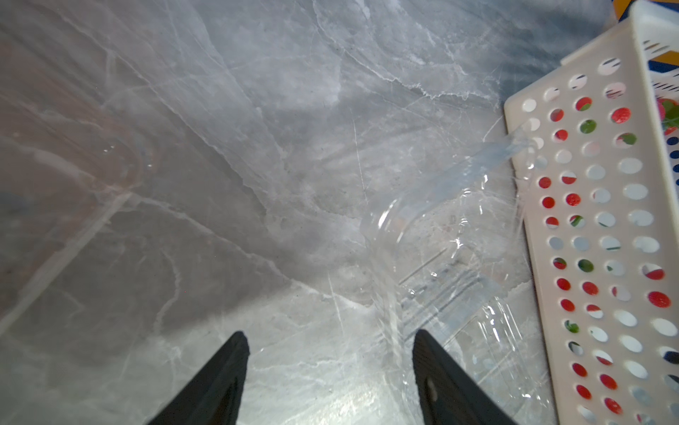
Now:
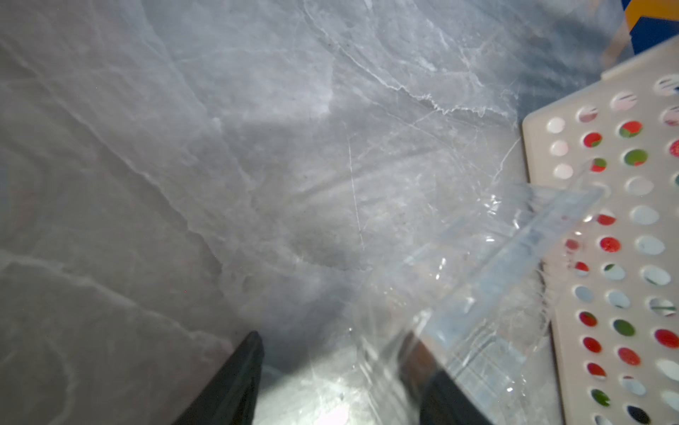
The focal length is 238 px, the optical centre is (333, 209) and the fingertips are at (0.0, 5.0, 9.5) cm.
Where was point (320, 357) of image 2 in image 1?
[336, 279]
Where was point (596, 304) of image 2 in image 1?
[565, 250]
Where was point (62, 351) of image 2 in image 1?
[171, 259]
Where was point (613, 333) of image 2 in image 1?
[578, 271]
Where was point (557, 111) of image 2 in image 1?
[530, 93]
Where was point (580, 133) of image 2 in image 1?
[548, 110]
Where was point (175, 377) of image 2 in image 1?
[239, 282]
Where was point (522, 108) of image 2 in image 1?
[504, 92]
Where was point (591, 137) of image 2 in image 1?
[555, 113]
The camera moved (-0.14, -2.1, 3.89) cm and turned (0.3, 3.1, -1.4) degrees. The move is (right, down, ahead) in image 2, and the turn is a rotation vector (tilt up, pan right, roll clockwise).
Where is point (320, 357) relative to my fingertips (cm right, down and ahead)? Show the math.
Match in image 1: (336, 279)
Lens distortion: small
With the camera's turn undone = (336, 279) rotated by (-0.3, -3.1, 1.4) degrees = (321, 280)
Shift in y = 280 - 357 = -77 px
Pixels from centre = 280 - 209 = 71 px
Depth = (focal length * move down - pixels from centre * move ahead) / shift = (238 * (-2.1) - 71 * 3.89) / (-77) = (-499.8 - 276.19) / (-77) = -775.99 / (-77) = 10.1 cm
Right of the camera ≈ -0.6 cm
Down from the camera ≈ 5.9 cm
Offset = (right, down, depth) - fingertips = (-0.6, 5.9, 10.1) - (0.0, 5.0, 9.5) = (-0.6, 0.9, 0.6) cm
Between the fingers? maybe
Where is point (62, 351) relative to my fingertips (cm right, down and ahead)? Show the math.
Match in image 1: (171, 259)
Lens distortion: small
With the camera's turn undone = (171, 259) rotated by (-0.3, -3.1, 1.4) degrees = (150, 258)
Shift in y = 258 - 351 = -93 px
Pixels from centre = 258 - 209 = 49 px
Depth = (focal length * move down - pixels from centre * move ahead) / shift = (238 * (-2.1) - 49 * 3.89) / (-93) = (-499.8 - 190.61) / (-93) = -690.41 / (-93) = 7.4 cm
Right of the camera ≈ -8.5 cm
Down from the camera ≈ 4.2 cm
Offset = (right, down, depth) - fingertips = (-8.5, 4.2, 7.4) - (0.0, 5.0, 9.5) = (-8.5, -0.8, -2.1) cm
Between the fingers? no
